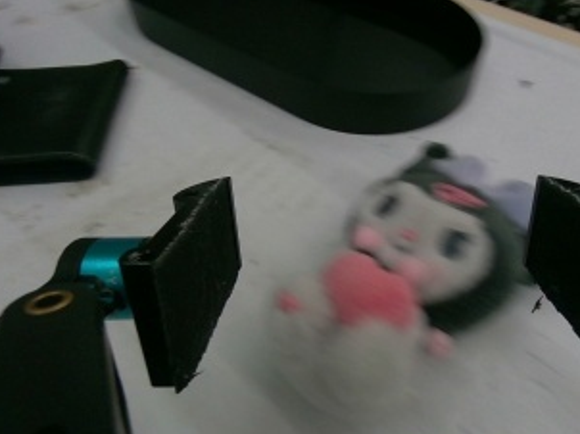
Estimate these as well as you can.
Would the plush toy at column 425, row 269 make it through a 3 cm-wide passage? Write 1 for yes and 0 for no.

0

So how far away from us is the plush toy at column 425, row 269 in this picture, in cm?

13.9 cm

